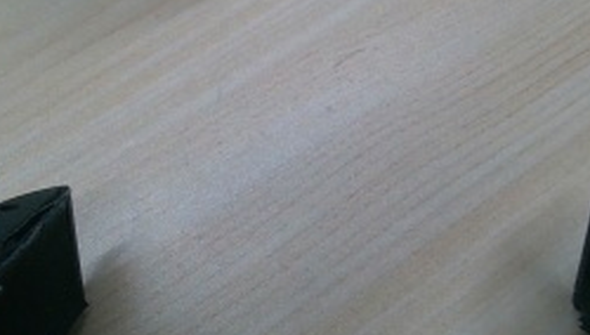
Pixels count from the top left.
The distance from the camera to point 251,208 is 104 mm.
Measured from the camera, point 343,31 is 126 mm away.
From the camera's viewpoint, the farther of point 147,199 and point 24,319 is point 147,199.
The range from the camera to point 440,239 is 101 mm.
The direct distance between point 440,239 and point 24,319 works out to 74 mm.
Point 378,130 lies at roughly 113 mm from the camera.
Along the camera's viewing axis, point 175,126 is 113 mm out.
